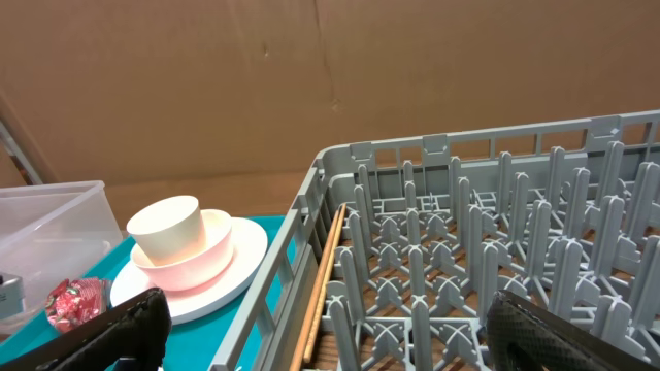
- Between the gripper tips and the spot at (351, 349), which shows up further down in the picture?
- The spot at (351, 349)
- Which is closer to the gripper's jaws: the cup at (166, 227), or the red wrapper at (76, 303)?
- The cup
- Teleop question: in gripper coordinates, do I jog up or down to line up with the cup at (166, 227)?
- Down
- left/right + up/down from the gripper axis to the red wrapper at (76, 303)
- Left 28.5 cm and down 20.8 cm
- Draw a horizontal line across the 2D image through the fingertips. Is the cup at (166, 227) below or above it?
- Above
